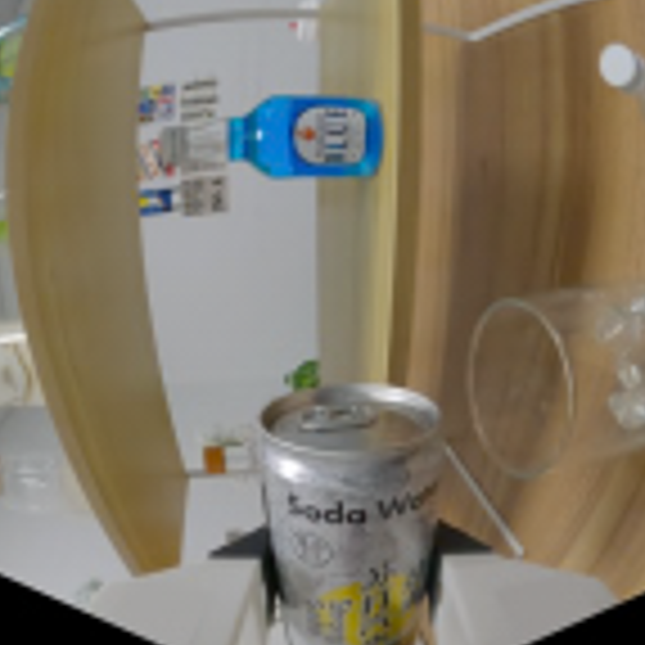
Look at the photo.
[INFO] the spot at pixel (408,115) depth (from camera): 14.2 centimeters
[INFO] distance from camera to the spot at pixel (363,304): 21.7 centimeters
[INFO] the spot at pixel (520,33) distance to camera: 23.2 centimeters
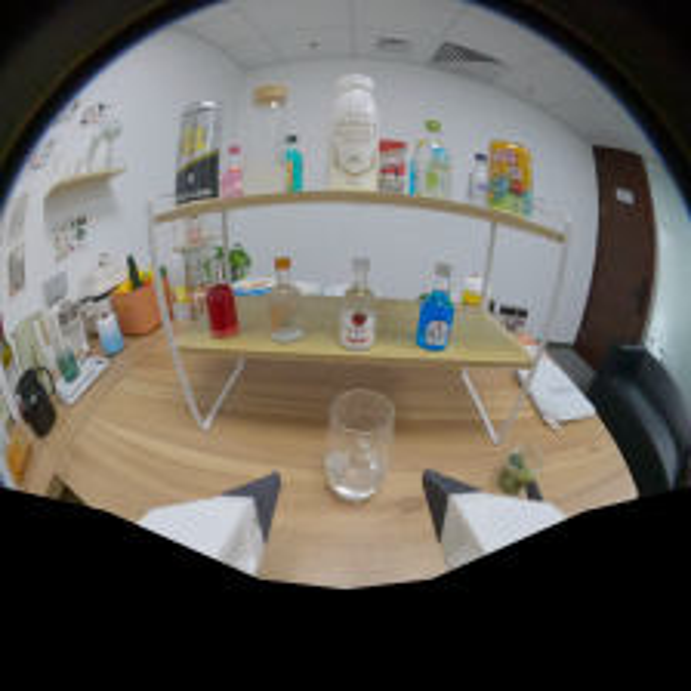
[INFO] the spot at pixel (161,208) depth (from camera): 100.1 centimeters
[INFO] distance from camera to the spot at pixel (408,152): 157.1 centimeters
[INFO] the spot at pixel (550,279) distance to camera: 194.6 centimeters
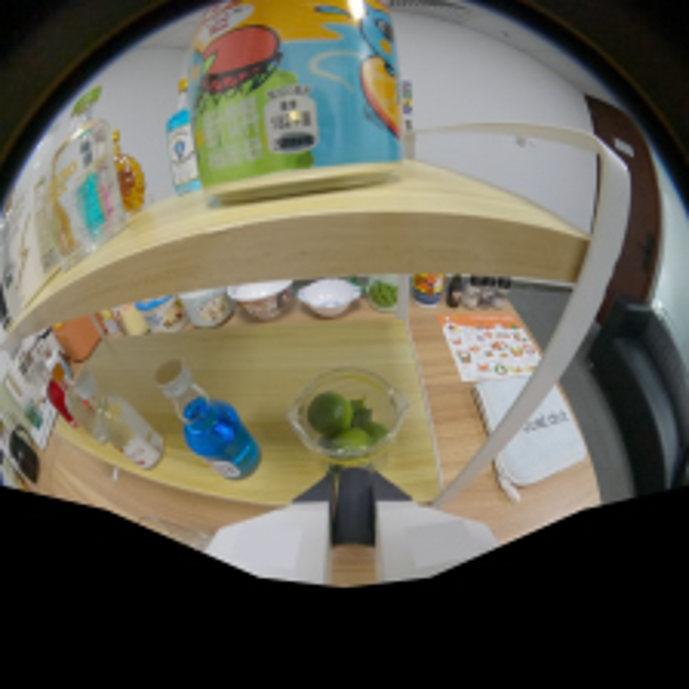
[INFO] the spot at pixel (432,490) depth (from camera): 15.5 centimeters
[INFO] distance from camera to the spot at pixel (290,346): 27.0 centimeters
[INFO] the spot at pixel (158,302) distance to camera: 49.0 centimeters
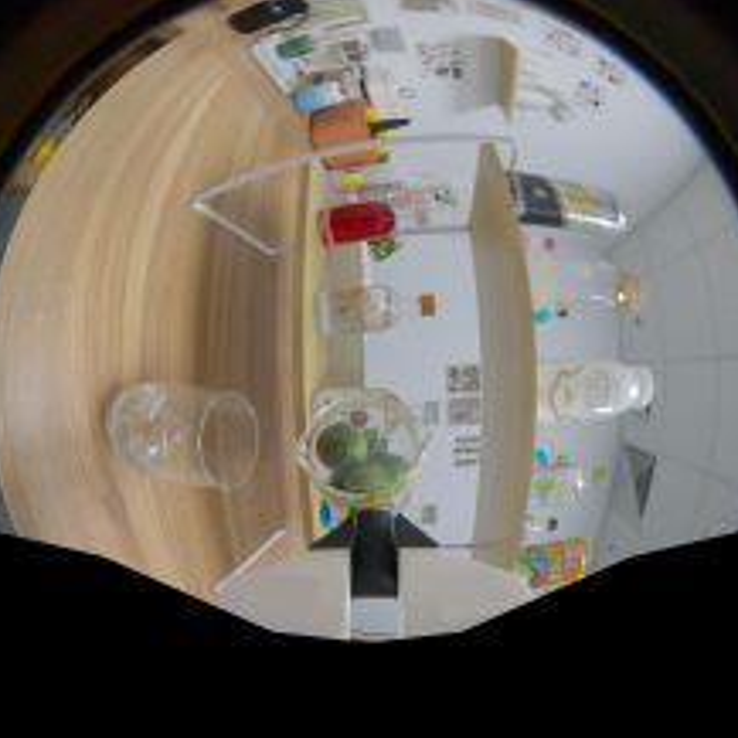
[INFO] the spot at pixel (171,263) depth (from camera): 24.9 centimeters
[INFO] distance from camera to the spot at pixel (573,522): 172.6 centimeters
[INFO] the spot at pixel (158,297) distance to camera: 23.5 centimeters
